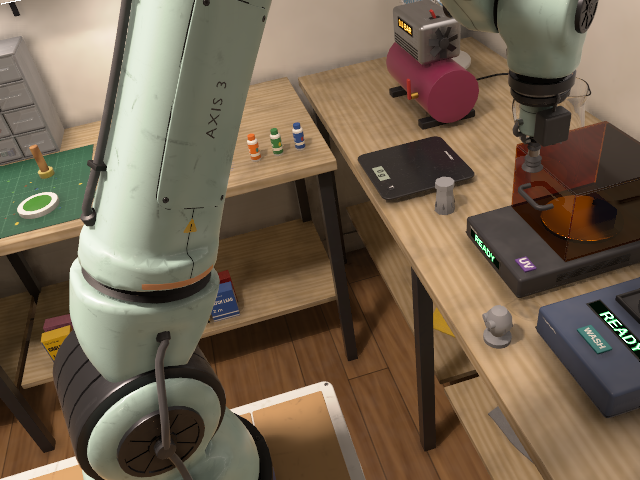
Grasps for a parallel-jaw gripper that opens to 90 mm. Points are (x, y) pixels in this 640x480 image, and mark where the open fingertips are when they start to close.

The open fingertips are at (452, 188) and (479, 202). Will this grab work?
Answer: No

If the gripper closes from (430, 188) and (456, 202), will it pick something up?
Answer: Yes

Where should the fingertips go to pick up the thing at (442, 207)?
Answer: [[430, 194], [458, 194]]

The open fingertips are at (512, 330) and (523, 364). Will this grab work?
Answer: No

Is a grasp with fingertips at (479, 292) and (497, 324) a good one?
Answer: No

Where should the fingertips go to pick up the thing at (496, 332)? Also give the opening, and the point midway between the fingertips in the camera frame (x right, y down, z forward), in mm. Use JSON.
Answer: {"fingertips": [[482, 330], [517, 324]], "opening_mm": 55, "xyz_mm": [283, 137, 907]}

